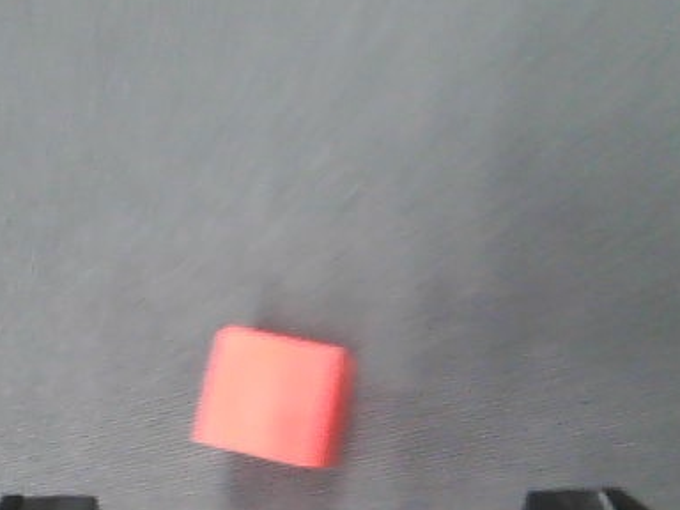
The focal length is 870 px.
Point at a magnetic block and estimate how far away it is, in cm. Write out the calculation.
Location: (275, 388)
Edge pixels: (262, 458), (287, 337)
Size in the image = sqrt((287 - 262)^2 + (458 - 337)^2) = 124 px
Actual size ≈ 3.4 cm
Distance from the camera = focal length * actual size / size in the image = 870 * 3.4 / 124 = 23.9 cm
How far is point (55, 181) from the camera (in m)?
0.304
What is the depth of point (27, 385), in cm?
29.2
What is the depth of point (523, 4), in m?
0.289
